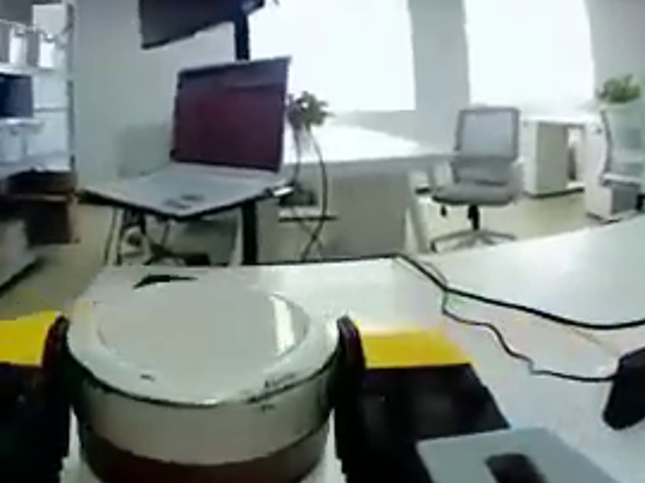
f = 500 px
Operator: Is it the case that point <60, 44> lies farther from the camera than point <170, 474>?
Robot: Yes
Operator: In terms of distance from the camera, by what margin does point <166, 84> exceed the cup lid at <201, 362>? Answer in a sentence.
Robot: It's 13.3 ft farther away.
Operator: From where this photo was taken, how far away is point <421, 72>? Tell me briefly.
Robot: Depth: 14.5 ft.
